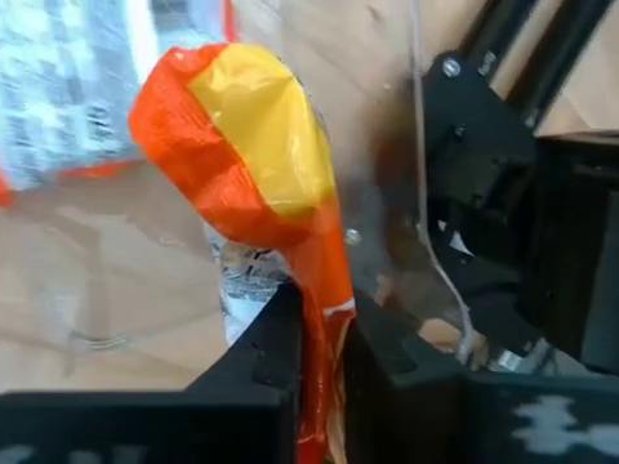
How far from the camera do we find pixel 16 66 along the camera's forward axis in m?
0.124

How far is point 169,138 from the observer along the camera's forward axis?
2.86 inches

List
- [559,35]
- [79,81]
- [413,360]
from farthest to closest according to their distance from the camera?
[559,35] > [79,81] > [413,360]

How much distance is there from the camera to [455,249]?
10.38 inches

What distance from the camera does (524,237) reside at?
0.197 m

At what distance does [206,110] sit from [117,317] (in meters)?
0.161

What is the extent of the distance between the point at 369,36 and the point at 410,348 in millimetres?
202

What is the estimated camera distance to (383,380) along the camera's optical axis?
64 mm

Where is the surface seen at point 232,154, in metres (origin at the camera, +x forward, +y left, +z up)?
(0.072, 0.014, 0.014)

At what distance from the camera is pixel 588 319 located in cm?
15.1

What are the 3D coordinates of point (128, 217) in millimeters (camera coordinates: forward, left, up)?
(190, 86, 7)

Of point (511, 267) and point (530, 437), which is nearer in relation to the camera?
point (530, 437)

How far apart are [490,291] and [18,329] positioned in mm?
271

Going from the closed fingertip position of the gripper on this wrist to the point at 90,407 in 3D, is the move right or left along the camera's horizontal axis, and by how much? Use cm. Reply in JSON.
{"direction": "left", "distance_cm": 1.9}

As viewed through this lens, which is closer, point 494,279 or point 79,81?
point 79,81

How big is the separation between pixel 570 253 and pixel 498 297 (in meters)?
0.132

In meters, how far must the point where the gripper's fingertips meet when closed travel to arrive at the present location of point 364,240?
0.140

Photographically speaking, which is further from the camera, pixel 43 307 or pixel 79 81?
pixel 43 307

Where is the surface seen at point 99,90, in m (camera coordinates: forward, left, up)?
(0.134, 0.071, 0.048)

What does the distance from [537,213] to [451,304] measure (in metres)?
0.113

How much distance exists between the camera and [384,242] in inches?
9.91

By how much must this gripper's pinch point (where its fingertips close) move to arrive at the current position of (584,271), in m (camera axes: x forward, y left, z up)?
(0.042, -0.094, 0.005)

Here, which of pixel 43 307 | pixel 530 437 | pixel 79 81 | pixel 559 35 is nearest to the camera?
pixel 530 437

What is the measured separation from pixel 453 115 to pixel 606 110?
15.9 centimetres

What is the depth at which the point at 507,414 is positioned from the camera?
0.125ft

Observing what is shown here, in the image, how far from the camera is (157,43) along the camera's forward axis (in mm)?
143

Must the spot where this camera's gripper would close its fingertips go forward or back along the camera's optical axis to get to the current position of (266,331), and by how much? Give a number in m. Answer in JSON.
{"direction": "back", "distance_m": 0.034}
